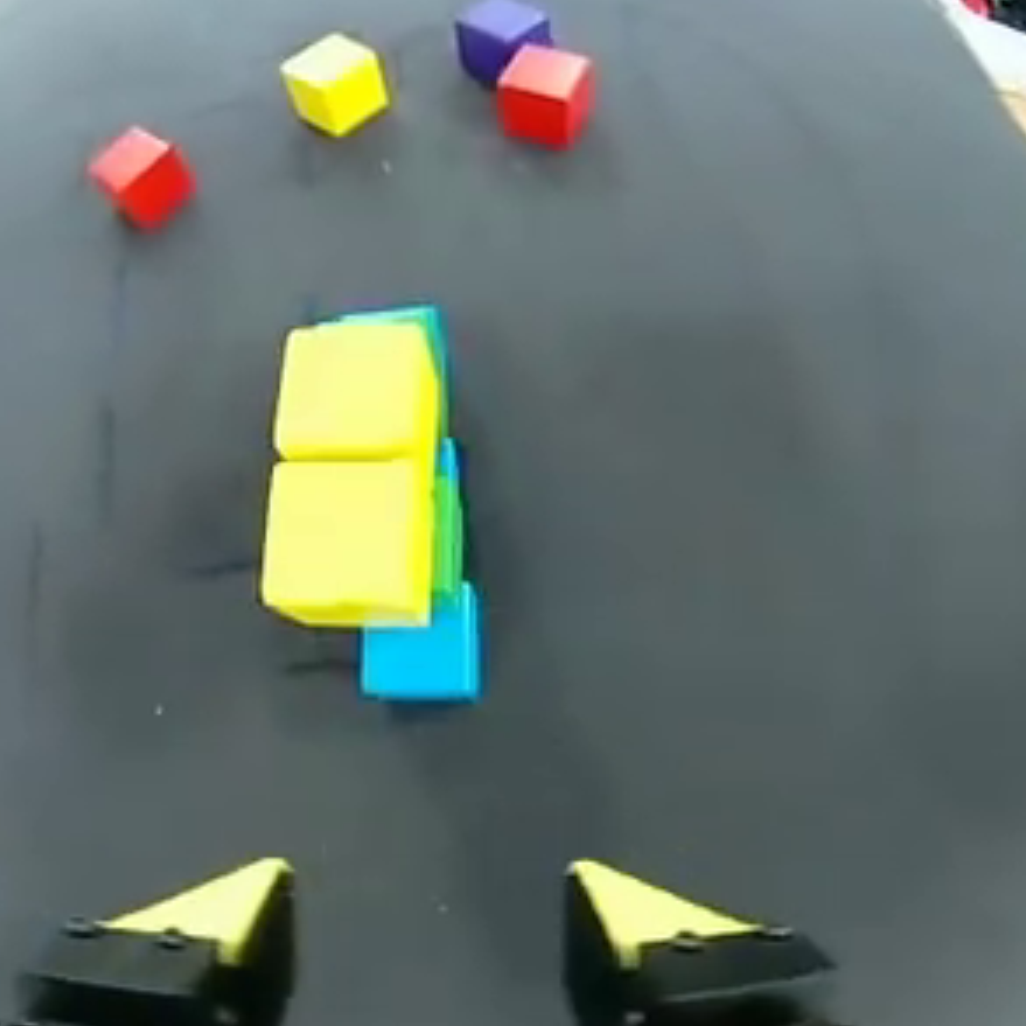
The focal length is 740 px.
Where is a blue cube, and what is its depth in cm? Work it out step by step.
Location: (411, 663)
Edges: (362, 642), (477, 642)
Span in the image = 477 - 362 = 115 px
Real span ≈ 3.1 cm
Depth = focal length · real span / span in the image = 740 · 3.1 / 115 = 19.9 cm
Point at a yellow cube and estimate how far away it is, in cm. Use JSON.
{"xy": [348, 523], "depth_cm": 14.7}
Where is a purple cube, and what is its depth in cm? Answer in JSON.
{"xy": [498, 26], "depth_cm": 24.4}
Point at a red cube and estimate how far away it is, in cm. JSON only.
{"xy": [544, 89], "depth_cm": 23.5}
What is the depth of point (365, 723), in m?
0.228
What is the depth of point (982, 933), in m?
0.182
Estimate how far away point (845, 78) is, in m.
0.255
